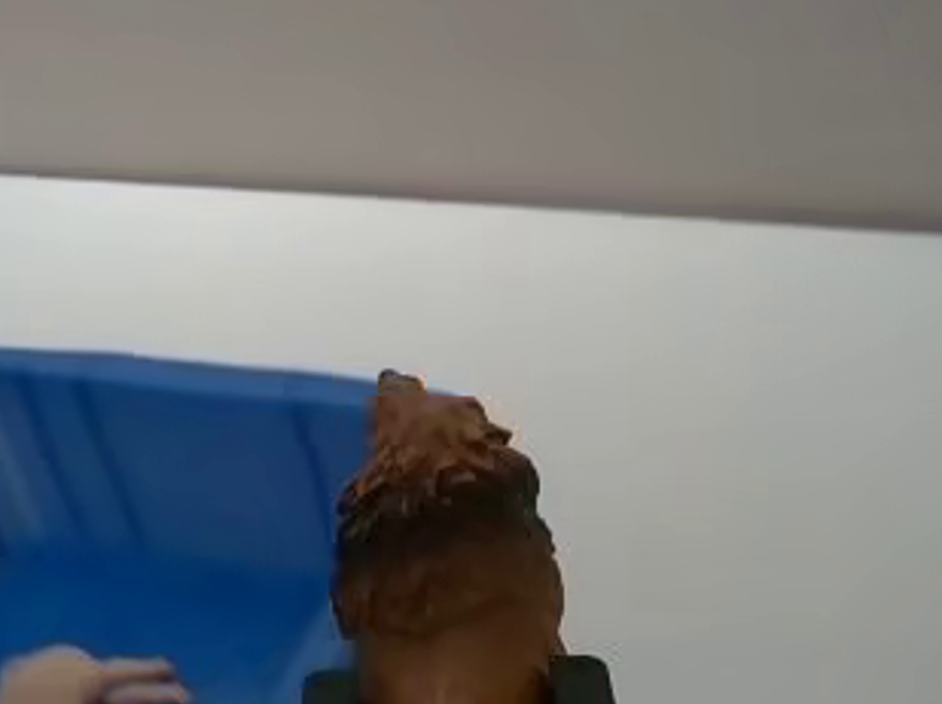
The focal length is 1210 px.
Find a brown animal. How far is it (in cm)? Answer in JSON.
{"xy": [443, 586], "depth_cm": 16.6}
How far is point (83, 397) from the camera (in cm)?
36.2
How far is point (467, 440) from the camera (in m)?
0.175
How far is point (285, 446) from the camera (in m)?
0.342
